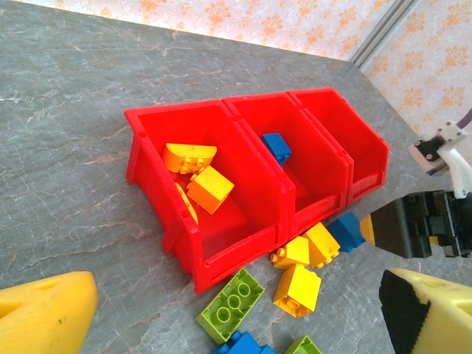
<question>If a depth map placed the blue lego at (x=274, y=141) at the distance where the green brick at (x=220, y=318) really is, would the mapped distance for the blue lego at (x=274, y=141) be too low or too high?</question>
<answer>too low</answer>
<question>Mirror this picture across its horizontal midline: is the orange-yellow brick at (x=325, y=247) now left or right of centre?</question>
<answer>right</answer>
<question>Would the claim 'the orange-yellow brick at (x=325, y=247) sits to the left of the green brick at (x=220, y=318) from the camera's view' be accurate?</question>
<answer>no</answer>
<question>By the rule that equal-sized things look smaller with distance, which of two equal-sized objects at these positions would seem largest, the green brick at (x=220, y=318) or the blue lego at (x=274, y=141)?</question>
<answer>the green brick</answer>
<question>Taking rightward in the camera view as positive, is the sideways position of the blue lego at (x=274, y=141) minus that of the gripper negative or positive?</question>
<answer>positive</answer>
